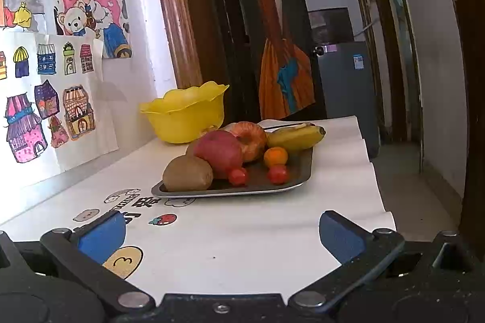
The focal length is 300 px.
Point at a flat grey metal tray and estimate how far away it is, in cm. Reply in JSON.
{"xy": [292, 182], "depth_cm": 32.2}
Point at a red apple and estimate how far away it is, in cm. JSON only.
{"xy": [219, 152], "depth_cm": 38.9}
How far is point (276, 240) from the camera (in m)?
0.245
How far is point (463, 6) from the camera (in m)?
0.637
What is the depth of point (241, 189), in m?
0.338
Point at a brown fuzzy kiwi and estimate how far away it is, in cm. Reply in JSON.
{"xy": [188, 173], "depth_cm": 37.3}
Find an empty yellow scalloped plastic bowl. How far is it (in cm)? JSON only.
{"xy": [184, 115], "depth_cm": 63.4}
